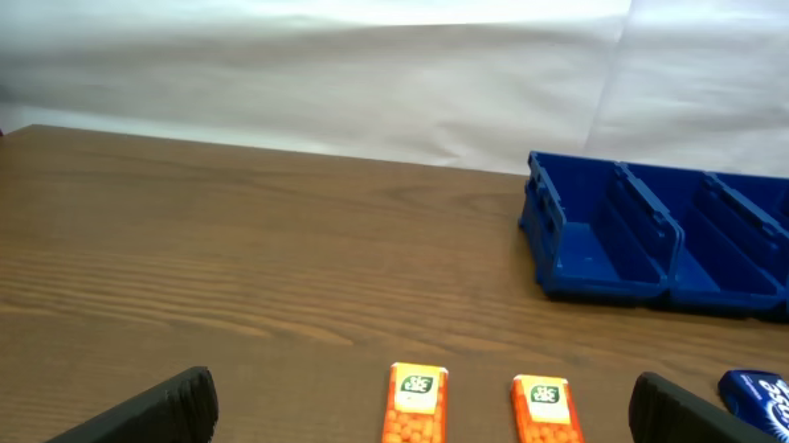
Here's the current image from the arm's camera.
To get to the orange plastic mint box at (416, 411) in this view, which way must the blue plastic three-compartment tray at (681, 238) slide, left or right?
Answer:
left
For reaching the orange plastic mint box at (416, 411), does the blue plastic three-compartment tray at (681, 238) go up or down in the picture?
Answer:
down
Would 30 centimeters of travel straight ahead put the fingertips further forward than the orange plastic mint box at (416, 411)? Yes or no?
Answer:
yes
